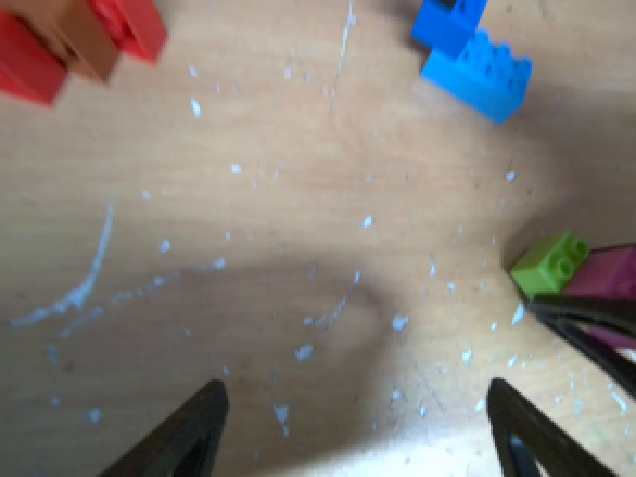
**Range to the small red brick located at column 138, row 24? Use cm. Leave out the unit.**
13.8

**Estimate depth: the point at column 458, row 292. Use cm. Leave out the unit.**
13.9

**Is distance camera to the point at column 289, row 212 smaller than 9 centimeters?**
no

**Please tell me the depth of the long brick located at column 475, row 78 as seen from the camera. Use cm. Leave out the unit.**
15.1

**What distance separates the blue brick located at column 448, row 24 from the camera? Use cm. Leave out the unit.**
13.7

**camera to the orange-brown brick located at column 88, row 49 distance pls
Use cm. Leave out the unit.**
13.6

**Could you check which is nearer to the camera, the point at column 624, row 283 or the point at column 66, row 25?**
point at column 624, row 283

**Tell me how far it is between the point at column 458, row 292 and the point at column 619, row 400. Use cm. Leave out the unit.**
11.4

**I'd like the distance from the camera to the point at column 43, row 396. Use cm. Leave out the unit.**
11.8

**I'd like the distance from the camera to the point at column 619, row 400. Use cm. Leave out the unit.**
13.3

